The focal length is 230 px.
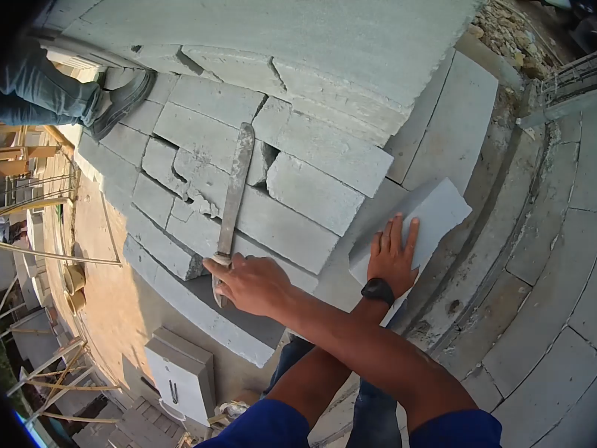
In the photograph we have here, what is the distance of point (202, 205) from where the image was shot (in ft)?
1.69

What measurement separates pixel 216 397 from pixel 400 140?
1739 millimetres

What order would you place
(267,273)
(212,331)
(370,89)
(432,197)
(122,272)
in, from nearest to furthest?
(370,89)
(267,273)
(432,197)
(212,331)
(122,272)

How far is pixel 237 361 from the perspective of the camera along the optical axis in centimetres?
103.2

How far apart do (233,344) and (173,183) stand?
461mm

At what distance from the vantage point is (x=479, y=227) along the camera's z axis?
2.245 ft

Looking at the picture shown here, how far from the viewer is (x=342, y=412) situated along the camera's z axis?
2.968 feet

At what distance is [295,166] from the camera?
0.47m

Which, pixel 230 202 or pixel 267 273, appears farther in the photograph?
pixel 230 202

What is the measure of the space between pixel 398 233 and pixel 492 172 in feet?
2.30

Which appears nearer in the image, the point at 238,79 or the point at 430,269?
the point at 238,79

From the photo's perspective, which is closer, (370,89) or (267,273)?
(370,89)

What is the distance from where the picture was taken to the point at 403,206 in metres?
0.61

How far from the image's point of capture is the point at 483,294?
63.8 cm

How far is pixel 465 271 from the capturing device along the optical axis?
69.9 cm

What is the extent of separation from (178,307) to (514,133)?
1.46 metres

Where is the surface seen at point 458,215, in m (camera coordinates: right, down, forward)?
(0.345, -0.020, 0.408)

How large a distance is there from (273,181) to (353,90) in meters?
0.28

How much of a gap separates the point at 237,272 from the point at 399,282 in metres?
0.30

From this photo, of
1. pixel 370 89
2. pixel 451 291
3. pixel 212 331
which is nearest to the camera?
pixel 370 89

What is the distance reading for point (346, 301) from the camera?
65.6cm

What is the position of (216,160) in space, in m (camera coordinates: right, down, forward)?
(-0.194, -0.147, 0.498)

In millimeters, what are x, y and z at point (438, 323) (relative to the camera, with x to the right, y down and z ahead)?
(566, 409, 748)
